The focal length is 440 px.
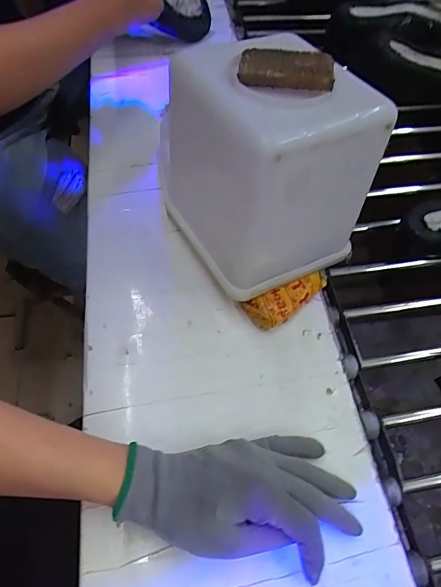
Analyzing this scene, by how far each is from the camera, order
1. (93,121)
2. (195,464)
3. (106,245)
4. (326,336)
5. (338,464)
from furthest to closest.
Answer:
(93,121) → (106,245) → (326,336) → (338,464) → (195,464)

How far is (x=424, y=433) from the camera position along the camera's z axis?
1.827ft

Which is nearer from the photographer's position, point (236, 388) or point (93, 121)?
point (236, 388)

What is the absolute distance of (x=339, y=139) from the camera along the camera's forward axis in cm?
31.5

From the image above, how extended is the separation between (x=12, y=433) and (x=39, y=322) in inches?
41.04

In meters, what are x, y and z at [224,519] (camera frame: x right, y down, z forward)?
(0.003, 0.146, 0.282)

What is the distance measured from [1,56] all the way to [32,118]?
0.223 m

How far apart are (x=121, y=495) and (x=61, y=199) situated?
1.477 feet

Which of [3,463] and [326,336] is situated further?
[326,336]

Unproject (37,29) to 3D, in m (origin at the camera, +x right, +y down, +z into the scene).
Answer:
(-0.181, -0.261, 0.432)

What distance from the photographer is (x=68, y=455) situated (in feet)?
0.956

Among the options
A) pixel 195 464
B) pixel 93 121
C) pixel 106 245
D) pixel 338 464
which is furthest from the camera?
pixel 93 121

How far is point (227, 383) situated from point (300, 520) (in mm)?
125

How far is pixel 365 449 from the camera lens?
1.189ft

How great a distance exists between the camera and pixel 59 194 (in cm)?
61.7

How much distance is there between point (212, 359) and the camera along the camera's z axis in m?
0.397

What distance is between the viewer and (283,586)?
307mm

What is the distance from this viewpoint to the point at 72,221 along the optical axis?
0.607m

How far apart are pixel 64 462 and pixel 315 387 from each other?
0.213 m

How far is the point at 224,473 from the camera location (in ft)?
0.978

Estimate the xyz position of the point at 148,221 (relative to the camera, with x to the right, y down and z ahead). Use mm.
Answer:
(-79, -79, 484)

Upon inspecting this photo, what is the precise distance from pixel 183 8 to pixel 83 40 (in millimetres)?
260

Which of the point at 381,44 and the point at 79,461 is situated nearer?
the point at 79,461
